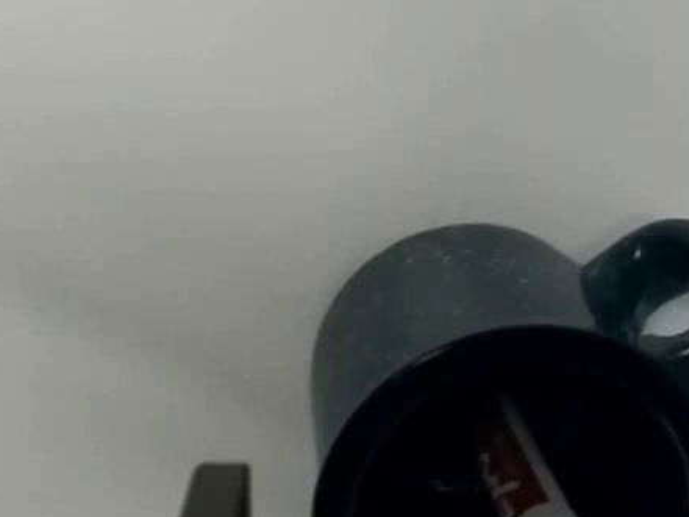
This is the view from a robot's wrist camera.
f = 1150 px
Depth check: is the surface at [78, 516] in front of the surface at [72, 0] from the camera's point of view?
Answer:
no
Estimate how far from the lens the surface at [294, 341] is. Report lengths in cm.
Answer:
about 35.0 cm
What is the distance between the camera and the surface at [303, 449], in cm?
Answer:
about 36.4 cm
What's the camera's distance to the surface at [177, 97], in cm?
Answer:
about 32.3 cm
I'd like the distance from the camera to the surface at [232, 121]. Report lengths in cm.
Answer:
about 32.6 cm
From where this photo was taken, how far away is the surface at [57, 153], in cm?
Answer:
about 32.6 cm
I want to know how far the surface at [294, 341] is from the surface at [303, 449]. Report lengths in cm.
Answer:
about 3.8 cm
